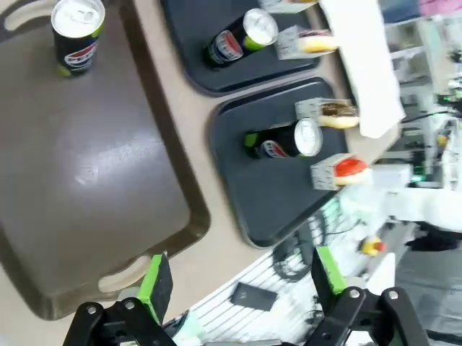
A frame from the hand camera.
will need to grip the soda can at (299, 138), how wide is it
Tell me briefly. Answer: 4.6 cm or so.
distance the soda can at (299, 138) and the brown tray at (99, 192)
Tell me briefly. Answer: It's about 26.8 cm.
